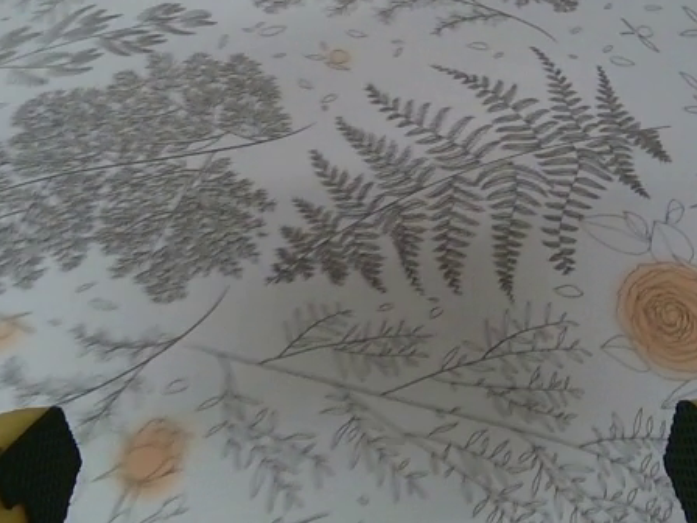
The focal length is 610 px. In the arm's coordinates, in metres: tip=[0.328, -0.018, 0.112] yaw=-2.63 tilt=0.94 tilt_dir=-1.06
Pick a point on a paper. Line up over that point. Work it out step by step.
Paper: pixel (366, 167)
Going straight down, the gripper lands at: (371, 483)
Offset right in the image ≈ 0.000 m
Offset up in the image ≈ 0.109 m
Image right, in the arm's axes = (cos(yaw), sin(yaw)) = (cos(-2.63), sin(-2.63)) = (-0.872, -0.490)
Image up, in the arm's axes = (-sin(yaw), cos(yaw)) = (0.490, -0.872)
Move = offset right × image right + offset up × image up = 0.000 × (-0.872, -0.490) + 0.109 × (0.490, -0.872) = (0.053, -0.095) m
Target = tip + move = (0.328, -0.018) + (0.053, -0.095) = (0.381, -0.113) m
Length of the move = √(0.053² + (-0.095)²) = 0.109 m
Lined up before the move (within 0.02 m)? 0.109 ≥ 0.02, so no
